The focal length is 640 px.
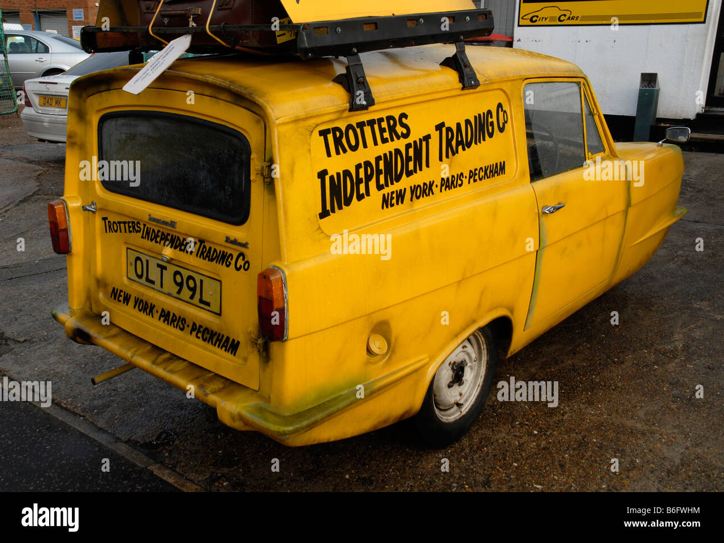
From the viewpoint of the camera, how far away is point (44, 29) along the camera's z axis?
28.2 metres

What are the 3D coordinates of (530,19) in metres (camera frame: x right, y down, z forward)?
(2.95, -4.41, 11.19)

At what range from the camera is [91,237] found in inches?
131

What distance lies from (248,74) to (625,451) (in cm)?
264

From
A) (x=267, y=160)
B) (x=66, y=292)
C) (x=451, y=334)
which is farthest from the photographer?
(x=66, y=292)

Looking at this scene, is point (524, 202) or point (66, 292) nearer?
point (524, 202)

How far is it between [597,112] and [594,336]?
5.20 ft

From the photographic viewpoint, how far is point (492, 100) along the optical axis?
3.26 metres

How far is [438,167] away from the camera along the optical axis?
2981 mm

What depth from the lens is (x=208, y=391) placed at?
271cm

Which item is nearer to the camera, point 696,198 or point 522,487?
point 522,487

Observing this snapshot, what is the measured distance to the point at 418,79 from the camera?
114 inches

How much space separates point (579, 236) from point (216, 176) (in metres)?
2.18

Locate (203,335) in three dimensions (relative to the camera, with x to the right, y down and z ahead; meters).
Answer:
(-0.71, 0.28, 2.86)

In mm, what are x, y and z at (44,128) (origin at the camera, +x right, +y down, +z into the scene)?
(-4489, -2022, 9047)

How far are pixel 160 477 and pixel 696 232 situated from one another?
5837 mm

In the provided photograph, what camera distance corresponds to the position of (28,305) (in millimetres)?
5066

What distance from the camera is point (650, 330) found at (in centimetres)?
467

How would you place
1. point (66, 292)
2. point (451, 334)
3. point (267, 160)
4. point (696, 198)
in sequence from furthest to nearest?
point (696, 198), point (66, 292), point (451, 334), point (267, 160)

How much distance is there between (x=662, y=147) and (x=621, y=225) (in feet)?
3.33

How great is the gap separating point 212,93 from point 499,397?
245 cm

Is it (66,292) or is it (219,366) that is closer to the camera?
(219,366)

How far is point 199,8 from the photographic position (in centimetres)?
276
